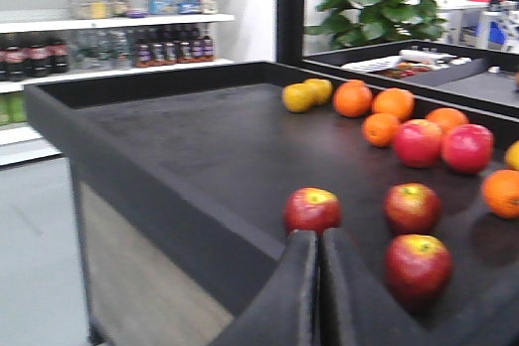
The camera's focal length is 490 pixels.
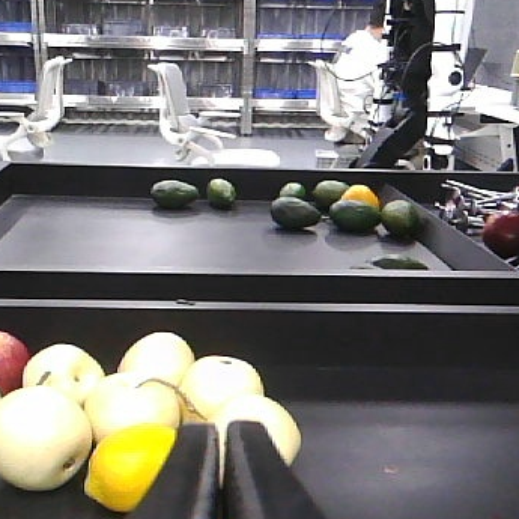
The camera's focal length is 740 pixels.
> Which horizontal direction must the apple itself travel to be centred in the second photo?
Right.
